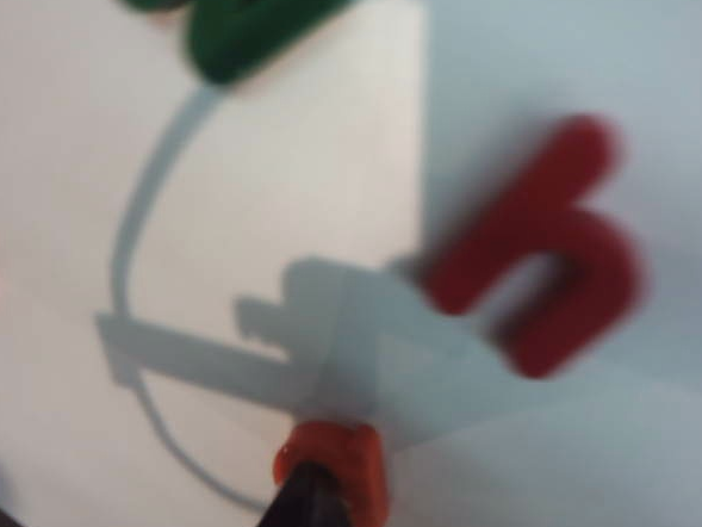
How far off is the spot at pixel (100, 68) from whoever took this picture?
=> 3.2 inches.
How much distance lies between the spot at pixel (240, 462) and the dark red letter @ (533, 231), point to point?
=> 3.1 inches.
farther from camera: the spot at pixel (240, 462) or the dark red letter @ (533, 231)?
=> The spot at pixel (240, 462).
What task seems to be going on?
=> The gripper seems to be picking up or placing an orange-red piece among colourful letters on a white surface.
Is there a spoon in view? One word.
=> No
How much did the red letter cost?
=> I can't tell its price from a photo.
